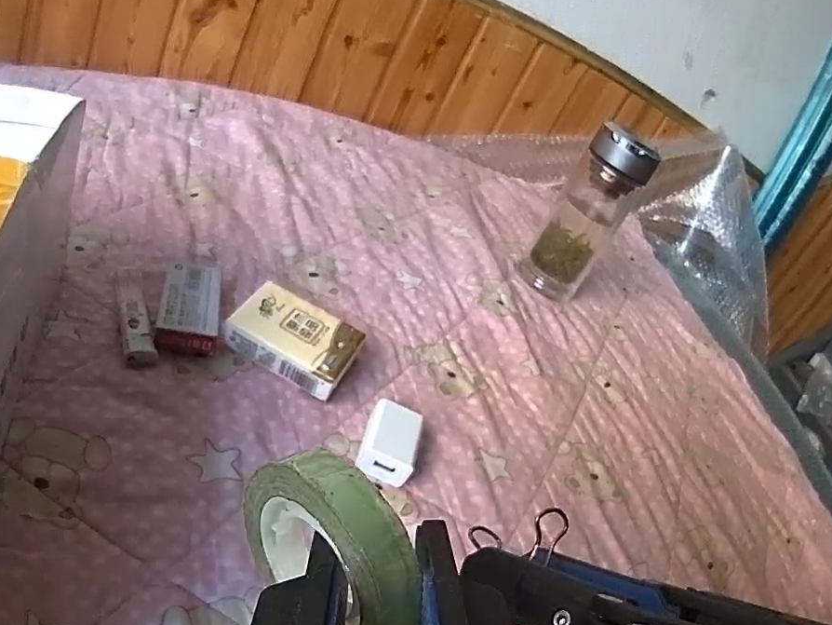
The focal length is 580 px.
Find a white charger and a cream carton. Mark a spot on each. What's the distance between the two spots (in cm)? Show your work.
White charger: at (390, 456), depth ≈ 31.2 cm
Cream carton: at (295, 340), depth ≈ 33.5 cm
Difference across the image ≈ 8.5 cm
Depth difference = 33.5 − 31.2 = 2.3 cm
Total distance = √(difference across the image² + depth difference²) = √(8.5² + 2.3²) = 8.8 cm
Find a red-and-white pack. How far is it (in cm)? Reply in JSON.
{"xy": [188, 312], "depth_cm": 32.9}
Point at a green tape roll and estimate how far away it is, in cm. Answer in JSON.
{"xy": [380, 550], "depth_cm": 10.3}
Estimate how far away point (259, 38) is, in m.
0.587
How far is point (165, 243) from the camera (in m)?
0.388
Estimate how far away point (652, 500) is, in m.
0.406
